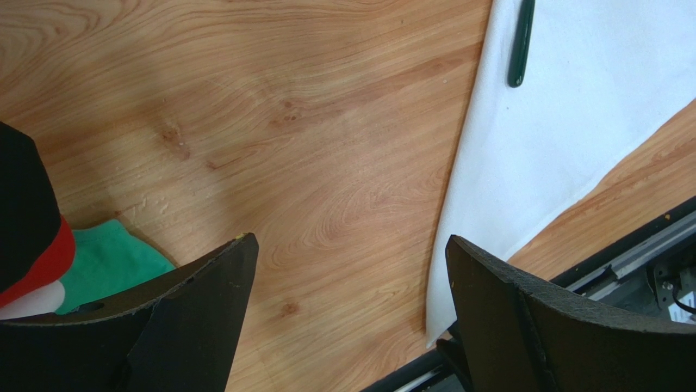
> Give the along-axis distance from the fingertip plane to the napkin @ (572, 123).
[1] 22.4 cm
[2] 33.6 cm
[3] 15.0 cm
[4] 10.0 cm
1
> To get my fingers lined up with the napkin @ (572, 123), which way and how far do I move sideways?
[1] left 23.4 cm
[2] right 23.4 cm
2
